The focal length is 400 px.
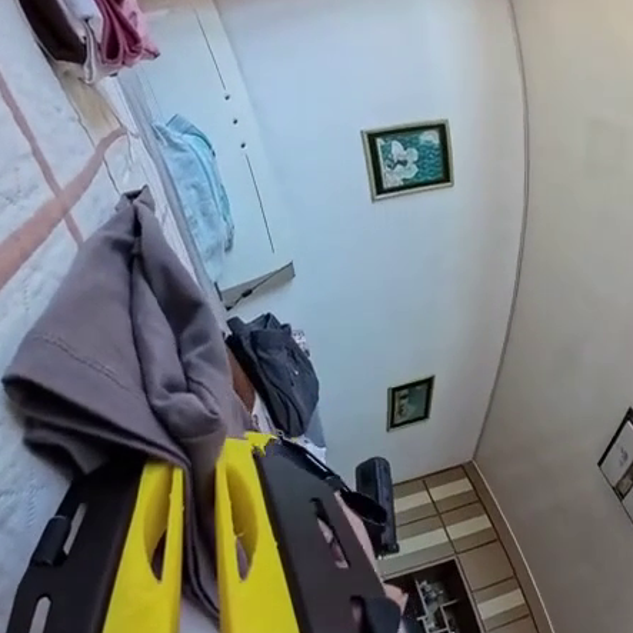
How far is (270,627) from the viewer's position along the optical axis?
5.7cm

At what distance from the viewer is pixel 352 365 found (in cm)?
343.1

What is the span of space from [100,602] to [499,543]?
487.1cm

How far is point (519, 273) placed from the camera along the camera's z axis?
351.0 centimetres

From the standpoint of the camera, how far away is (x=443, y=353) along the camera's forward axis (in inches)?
144.84

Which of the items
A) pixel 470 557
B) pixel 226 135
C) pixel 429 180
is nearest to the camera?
pixel 226 135

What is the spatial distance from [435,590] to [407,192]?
3778mm

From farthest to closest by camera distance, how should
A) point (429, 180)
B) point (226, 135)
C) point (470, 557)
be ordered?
1. point (470, 557)
2. point (429, 180)
3. point (226, 135)

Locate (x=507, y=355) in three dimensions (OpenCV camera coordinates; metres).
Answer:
(1.899, 0.260, 3.896)

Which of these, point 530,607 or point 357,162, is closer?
point 357,162

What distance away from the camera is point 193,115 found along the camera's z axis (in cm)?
209.1

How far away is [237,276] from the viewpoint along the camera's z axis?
263.1 cm

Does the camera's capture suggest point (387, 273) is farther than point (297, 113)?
Yes

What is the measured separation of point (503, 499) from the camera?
408.1cm

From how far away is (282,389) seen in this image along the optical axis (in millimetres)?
1022

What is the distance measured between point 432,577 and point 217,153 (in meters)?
4.340

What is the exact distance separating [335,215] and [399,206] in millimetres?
472

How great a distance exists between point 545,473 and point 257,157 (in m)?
3.532

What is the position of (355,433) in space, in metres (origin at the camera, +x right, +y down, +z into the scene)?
(0.403, 1.107, 3.871)

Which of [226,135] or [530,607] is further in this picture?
[530,607]

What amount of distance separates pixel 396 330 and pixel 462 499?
7.730 feet

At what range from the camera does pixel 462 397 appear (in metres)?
4.080

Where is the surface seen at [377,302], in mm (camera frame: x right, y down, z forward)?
(471, -119, 3195)
